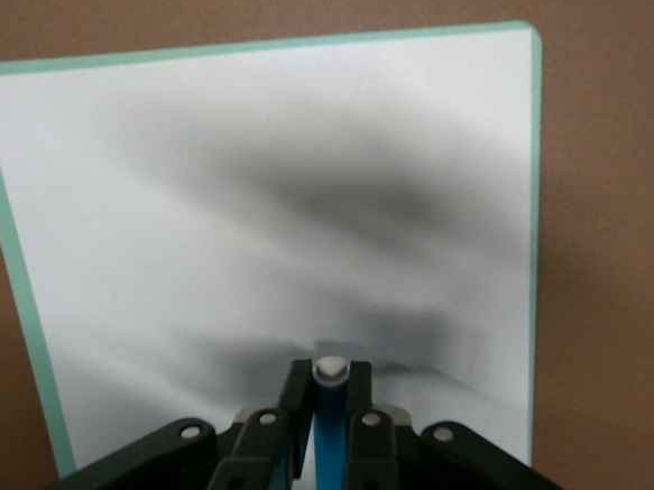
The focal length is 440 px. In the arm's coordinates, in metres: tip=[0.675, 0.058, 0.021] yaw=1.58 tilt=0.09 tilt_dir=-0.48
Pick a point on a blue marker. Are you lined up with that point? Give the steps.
Blue marker: pixel (331, 437)
Going straight down, the gripper lands at: (333, 389)
Gap right in the image: about 0.000 m
Gap up in the image: about -0.008 m
Image right, in the arm's axes = (cos(yaw), sin(yaw)) = (cos(1.58), sin(1.58)) = (-0.009, 1.000)
Image up, in the arm's axes = (-sin(yaw), cos(yaw)) = (-1.000, -0.009)
Move = gap right * image right + gap up * image up = 0.000 * (-0.009, 1.000) + (-0.008) * (-1.000, -0.009) = (0.008, 0.000) m
New position = tip + move = (0.675, 0.058) + (0.008, 0.000) = (0.683, 0.058) m
Distance to move = sqrt(0.008^2 + 0.000^2) = 0.008 m
Lined up (within 0.02 m)? 0.008 < 0.02, so yes
